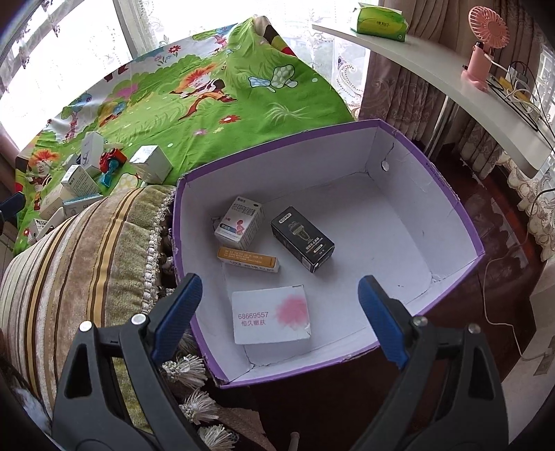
Operator: What is the direct line distance between the white medicine box @ (239, 223) and the orange-topped box @ (248, 259)?
Robot: 2.0 in
Operator: Between the point at (280, 174) and the purple-rimmed white box @ (447, 194), which is nearer the lens?
Robot: the purple-rimmed white box @ (447, 194)
Operator: What's the camera depth reading for the pink blot @ (293, 312)?
Robot: 8.8 in
Operator: Tell me: the point at (301, 188) or the black box @ (302, 239), which is nearer the camera?
Robot: the black box @ (302, 239)
Operator: What's the range from the camera to the white medicine box @ (239, 223)?
Robot: 11.2 in
